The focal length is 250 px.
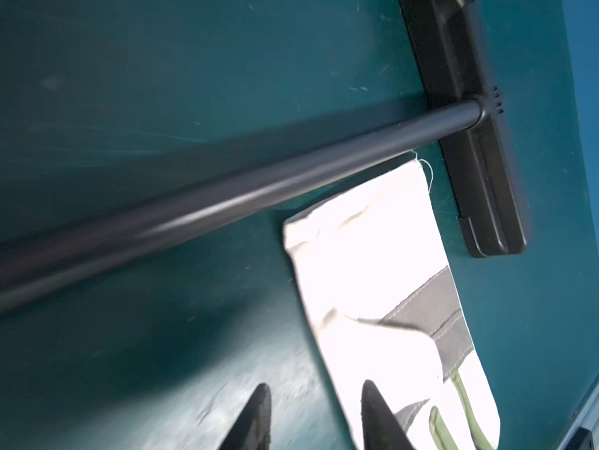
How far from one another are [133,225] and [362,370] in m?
0.14

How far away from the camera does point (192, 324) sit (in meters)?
0.12

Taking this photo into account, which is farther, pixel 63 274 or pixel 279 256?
pixel 279 256

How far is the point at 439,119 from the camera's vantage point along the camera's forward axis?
16.7cm

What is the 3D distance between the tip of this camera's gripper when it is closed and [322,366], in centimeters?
6.2

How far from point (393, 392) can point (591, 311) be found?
1.381 feet

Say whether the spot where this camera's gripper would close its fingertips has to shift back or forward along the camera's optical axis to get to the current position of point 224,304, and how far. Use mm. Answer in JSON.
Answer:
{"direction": "forward", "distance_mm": 37}

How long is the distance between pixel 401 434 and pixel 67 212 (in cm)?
13.9

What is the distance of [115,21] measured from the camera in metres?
0.12

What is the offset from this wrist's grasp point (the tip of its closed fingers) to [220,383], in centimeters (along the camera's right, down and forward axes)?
(-4.5, 1.7, 3.2)

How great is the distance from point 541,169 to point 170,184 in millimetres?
398

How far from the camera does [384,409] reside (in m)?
0.06

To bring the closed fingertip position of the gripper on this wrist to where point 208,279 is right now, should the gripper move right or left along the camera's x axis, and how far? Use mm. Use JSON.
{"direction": "left", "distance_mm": 51}

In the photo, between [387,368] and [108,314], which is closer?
[108,314]

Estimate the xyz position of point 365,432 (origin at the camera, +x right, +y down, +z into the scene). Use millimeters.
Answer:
(19, 55, 66)

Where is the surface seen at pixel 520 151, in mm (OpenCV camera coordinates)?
(249, -77, 274)

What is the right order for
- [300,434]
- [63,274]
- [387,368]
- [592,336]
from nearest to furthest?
[63,274]
[300,434]
[387,368]
[592,336]

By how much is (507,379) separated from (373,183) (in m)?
0.24

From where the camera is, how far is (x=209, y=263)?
12.8 centimetres

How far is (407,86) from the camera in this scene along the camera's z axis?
20.1 centimetres

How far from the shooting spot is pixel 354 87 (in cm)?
17.7

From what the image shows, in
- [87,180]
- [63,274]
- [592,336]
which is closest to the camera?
[63,274]

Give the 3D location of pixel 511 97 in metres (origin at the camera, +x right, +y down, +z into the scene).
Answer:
(0.234, -0.131, 0.273)

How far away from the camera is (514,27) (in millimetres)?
286

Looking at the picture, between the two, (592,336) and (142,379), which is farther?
(592,336)

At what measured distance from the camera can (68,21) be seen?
0.12 m

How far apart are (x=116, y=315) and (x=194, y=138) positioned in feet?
0.27
